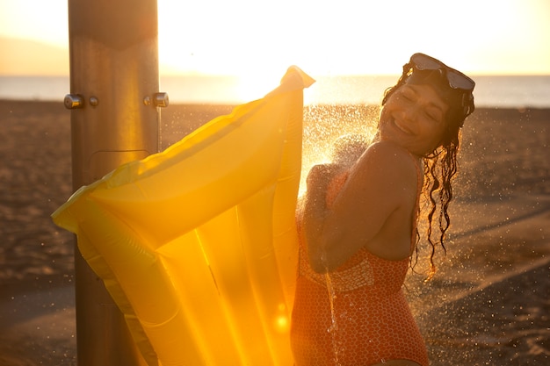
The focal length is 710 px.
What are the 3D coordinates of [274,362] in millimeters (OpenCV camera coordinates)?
(-2, 665, 2625)

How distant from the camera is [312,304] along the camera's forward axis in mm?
2367

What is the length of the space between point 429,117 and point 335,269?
60 centimetres

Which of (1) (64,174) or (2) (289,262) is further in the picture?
(1) (64,174)

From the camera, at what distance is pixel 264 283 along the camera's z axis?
2486 mm

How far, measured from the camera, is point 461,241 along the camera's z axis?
772 cm

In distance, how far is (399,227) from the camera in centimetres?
226

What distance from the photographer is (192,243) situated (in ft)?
7.81

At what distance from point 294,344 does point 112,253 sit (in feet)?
2.41

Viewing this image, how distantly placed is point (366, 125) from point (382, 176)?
3.98 feet

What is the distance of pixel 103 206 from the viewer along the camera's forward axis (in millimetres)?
2090

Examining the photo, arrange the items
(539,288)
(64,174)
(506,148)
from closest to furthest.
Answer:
(539,288) < (64,174) < (506,148)

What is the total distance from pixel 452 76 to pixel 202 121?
28.7 meters

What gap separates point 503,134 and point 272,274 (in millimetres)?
21210

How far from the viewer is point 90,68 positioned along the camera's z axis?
8.39 feet

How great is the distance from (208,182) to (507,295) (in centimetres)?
438

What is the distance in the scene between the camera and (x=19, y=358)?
4.42m

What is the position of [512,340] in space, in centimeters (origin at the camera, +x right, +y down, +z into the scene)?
(166, 110, 493)

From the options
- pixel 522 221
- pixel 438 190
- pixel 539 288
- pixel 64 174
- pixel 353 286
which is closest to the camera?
pixel 353 286

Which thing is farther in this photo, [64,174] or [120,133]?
[64,174]

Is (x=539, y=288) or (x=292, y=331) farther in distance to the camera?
(x=539, y=288)

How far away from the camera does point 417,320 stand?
5.23 m

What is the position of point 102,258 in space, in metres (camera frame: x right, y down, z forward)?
(-0.53, 0.23, 2.18)
